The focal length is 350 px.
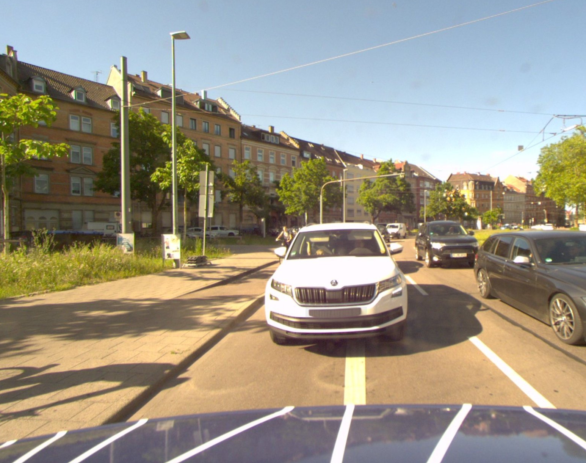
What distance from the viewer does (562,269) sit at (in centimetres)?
520

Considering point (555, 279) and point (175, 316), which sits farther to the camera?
point (175, 316)

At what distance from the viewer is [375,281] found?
4.24 meters

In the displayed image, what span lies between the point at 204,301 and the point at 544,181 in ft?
203

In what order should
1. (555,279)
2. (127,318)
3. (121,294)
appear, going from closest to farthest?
(555,279) → (127,318) → (121,294)

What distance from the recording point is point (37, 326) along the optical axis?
6.47m

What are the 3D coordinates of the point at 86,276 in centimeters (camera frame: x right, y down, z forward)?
(-537, 121, 1041)

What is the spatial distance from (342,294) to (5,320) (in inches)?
241

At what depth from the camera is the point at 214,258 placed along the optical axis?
17658 mm

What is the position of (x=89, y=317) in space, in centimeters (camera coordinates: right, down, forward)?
(-356, 156, 699)

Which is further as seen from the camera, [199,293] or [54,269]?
[54,269]

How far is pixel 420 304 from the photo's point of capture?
6920mm

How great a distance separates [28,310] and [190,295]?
2934mm

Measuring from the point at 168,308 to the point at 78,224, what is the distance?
42.4 m

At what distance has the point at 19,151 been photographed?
34.3 ft

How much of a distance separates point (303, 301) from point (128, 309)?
16.2 feet

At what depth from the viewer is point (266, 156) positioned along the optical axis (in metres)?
62.0

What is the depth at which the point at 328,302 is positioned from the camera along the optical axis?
153 inches

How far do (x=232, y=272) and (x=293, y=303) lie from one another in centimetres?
930

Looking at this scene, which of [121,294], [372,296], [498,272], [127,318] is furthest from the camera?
[121,294]

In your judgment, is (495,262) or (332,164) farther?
(332,164)

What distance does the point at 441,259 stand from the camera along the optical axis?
425 inches

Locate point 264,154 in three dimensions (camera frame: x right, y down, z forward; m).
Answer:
(-4.18, -13.36, 61.70)
